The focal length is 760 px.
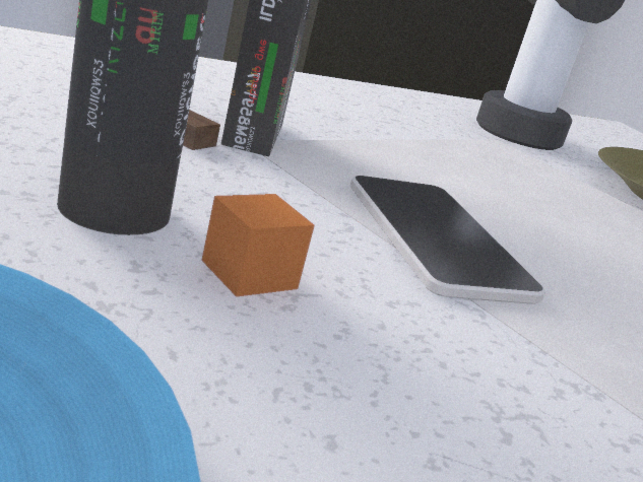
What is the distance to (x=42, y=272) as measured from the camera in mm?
341

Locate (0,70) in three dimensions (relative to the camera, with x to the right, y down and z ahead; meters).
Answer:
(-0.249, -0.133, 0.590)

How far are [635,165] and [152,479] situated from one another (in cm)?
68.0

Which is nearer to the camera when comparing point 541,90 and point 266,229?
point 266,229

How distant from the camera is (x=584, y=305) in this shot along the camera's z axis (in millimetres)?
452

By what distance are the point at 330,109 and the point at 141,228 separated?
368 millimetres

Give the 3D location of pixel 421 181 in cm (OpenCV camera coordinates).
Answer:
(7.7, -4.7, 59.2)

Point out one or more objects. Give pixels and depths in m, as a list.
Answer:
- cube (256, 244): 0.354 m
- phone (445, 243): 0.466 m

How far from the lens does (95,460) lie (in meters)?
0.23

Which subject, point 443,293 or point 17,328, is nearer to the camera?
point 17,328

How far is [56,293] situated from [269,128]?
11.32 inches

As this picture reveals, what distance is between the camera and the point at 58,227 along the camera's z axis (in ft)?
1.25

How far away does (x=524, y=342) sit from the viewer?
393 mm

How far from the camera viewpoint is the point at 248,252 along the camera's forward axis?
35.4 centimetres

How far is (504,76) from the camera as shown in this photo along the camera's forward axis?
181.6cm

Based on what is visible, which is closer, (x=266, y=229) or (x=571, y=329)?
(x=266, y=229)

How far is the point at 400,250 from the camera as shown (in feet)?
1.48

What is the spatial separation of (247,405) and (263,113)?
29.6 cm
